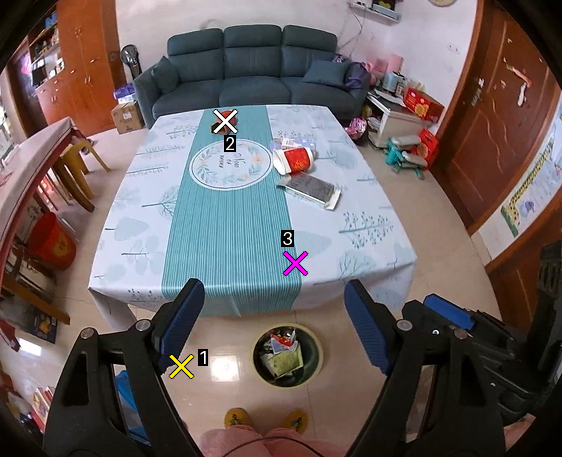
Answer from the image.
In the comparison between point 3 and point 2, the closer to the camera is point 3.
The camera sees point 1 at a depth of 73.5 centimetres.
